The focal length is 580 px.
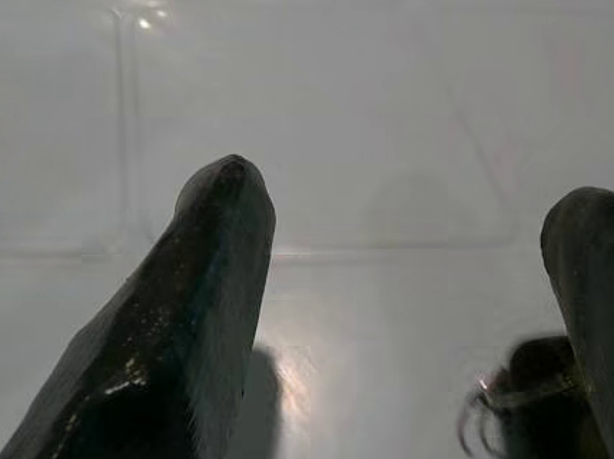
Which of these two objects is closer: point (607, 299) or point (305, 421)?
point (607, 299)

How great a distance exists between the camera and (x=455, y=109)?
0.601ft

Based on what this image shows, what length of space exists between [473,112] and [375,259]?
0.067 m

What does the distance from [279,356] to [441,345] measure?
0.125 ft

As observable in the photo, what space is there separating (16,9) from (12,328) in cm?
11.8

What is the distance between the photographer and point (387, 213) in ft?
0.520

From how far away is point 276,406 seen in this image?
128mm

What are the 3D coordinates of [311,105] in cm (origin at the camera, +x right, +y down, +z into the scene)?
(0.1, -4.0, 18.0)

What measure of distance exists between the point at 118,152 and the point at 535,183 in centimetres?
12.2

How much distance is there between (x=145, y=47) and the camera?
19.0 centimetres

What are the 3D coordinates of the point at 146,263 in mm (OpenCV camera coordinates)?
(-19, 4, 73)

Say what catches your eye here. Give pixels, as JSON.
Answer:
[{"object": "keys", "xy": [550, 366]}]

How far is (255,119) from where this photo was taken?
175 millimetres

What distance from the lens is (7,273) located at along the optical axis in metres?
0.142

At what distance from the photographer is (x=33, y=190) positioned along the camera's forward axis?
0.511ft

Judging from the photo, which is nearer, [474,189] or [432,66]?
[474,189]

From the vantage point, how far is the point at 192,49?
0.191m

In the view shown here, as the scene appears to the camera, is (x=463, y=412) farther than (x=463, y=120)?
No
